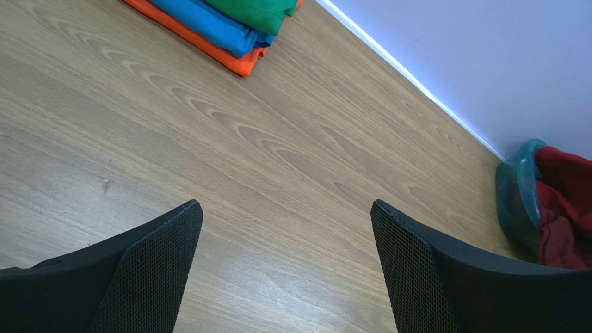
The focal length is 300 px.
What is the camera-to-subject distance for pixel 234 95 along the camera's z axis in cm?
38.4

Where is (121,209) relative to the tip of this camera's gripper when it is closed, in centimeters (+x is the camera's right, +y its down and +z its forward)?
(-16.0, 1.8, 13.3)

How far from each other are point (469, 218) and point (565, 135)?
30.2 centimetres

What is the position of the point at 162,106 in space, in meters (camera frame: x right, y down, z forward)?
(-0.150, -0.071, 0.332)

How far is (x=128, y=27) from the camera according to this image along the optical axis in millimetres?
339

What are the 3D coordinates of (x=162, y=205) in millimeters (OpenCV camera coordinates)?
(-136, 35, 301)

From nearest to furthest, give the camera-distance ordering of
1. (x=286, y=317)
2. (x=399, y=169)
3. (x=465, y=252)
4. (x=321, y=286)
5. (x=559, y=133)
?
(x=465, y=252) → (x=286, y=317) → (x=321, y=286) → (x=399, y=169) → (x=559, y=133)

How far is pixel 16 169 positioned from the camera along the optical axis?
252 mm

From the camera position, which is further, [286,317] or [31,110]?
[286,317]

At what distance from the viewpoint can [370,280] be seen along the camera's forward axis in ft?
1.33

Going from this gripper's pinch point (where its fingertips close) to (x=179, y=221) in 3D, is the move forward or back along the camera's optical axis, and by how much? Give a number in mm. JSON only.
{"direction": "back", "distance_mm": 27}

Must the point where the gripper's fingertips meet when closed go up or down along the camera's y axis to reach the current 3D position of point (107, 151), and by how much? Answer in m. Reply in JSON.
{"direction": "up", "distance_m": 0.037}

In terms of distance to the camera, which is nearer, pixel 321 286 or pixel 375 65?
pixel 321 286

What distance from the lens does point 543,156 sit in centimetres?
61.0

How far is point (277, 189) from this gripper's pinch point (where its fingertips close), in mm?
227

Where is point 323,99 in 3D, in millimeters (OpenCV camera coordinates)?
(39, -110, 464)

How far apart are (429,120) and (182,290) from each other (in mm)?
592

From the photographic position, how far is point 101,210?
274mm

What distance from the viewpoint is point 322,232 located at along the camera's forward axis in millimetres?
389

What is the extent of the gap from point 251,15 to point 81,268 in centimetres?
32.3

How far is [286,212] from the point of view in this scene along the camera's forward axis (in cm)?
37.1

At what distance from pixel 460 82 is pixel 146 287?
67.5 centimetres

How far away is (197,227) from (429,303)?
10.4 cm

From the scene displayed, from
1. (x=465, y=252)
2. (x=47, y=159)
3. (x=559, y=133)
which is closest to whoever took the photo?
(x=465, y=252)

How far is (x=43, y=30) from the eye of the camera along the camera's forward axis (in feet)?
0.96

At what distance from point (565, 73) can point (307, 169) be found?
0.51m

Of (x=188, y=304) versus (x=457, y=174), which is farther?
(x=457, y=174)
